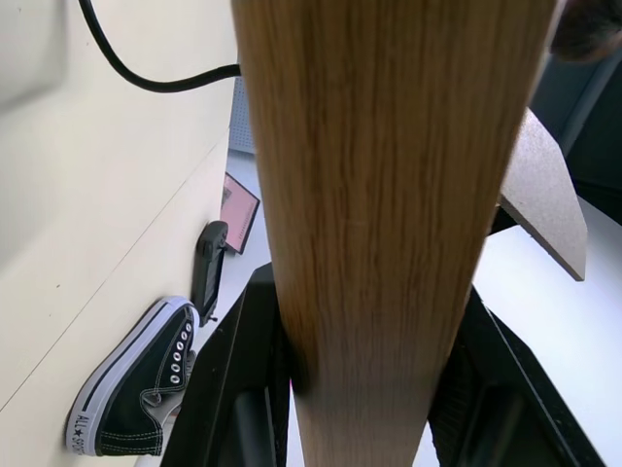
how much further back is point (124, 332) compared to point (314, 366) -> Approx. 32.0 cm
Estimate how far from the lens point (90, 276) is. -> Approx. 28.5 cm
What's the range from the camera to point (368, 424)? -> Approx. 7.5 cm
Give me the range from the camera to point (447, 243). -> Approx. 5.2 cm
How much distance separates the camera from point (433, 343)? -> Approx. 6.1 cm
